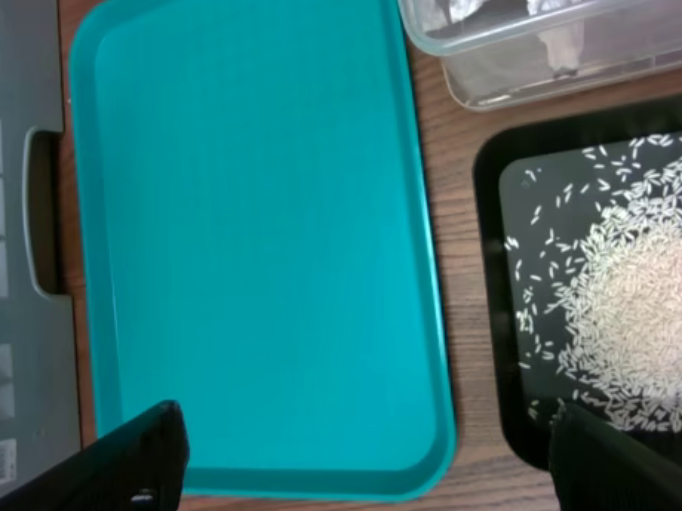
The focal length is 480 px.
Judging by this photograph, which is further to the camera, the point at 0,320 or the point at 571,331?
the point at 0,320

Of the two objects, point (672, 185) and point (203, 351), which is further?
point (203, 351)

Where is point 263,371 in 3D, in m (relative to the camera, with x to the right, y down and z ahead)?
(-0.058, 0.087, 0.365)

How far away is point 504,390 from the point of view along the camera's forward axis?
28.8 centimetres

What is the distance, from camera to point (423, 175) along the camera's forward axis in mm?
305

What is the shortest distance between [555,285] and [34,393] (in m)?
0.418

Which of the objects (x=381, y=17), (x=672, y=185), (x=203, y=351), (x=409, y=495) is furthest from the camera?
(x=203, y=351)

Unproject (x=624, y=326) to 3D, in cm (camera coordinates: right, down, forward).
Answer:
(16.2, 4.1, 26.5)

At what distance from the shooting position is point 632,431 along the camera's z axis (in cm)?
26.4

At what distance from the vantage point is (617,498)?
69 mm

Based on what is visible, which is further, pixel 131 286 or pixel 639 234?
pixel 131 286

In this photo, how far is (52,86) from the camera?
1.497ft

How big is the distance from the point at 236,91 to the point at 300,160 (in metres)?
0.083

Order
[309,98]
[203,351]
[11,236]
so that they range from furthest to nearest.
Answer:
[11,236], [203,351], [309,98]

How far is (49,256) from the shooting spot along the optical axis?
17.55 inches

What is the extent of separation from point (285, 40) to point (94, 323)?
282 millimetres

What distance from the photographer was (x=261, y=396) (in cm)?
36.4

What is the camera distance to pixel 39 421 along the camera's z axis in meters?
0.413

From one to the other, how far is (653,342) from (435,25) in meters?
0.233

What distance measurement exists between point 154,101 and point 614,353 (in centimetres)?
39.4

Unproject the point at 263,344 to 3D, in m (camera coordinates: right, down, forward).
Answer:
(-0.058, 0.067, 0.365)

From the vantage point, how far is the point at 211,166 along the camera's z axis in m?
0.389

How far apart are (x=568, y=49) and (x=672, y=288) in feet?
0.465
